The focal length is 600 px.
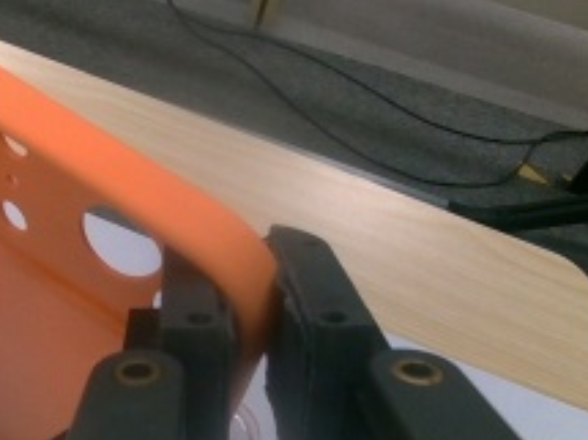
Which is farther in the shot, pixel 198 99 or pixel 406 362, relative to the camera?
pixel 198 99

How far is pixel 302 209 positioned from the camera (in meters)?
0.327

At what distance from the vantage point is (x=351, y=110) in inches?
58.00

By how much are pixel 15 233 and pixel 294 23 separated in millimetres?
1580

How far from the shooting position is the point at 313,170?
1.134ft

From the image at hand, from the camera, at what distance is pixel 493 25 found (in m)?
1.689

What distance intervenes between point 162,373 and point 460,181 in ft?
4.689

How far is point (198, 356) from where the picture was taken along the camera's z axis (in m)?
0.073

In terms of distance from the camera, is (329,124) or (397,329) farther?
(329,124)

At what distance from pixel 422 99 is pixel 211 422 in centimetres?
156.3

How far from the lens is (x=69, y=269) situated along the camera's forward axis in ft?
0.331

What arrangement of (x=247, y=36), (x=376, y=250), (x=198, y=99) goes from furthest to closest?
1. (x=247, y=36)
2. (x=198, y=99)
3. (x=376, y=250)

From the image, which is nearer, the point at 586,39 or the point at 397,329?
the point at 397,329

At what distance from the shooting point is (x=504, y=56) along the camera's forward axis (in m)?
1.705

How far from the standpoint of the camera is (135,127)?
32.4 centimetres

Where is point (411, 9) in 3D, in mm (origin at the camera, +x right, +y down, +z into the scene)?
(296, -549, 1646)

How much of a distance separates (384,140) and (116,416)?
1.421m

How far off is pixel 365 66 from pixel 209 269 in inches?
61.63

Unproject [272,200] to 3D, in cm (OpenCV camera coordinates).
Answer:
(-1.3, -1.0, 32.3)

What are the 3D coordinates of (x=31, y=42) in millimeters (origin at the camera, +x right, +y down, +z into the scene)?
(-608, -416, 1311)

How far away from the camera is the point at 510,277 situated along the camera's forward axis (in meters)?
0.338

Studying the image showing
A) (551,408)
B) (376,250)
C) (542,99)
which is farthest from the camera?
(542,99)

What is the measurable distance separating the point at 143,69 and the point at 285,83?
0.343 meters
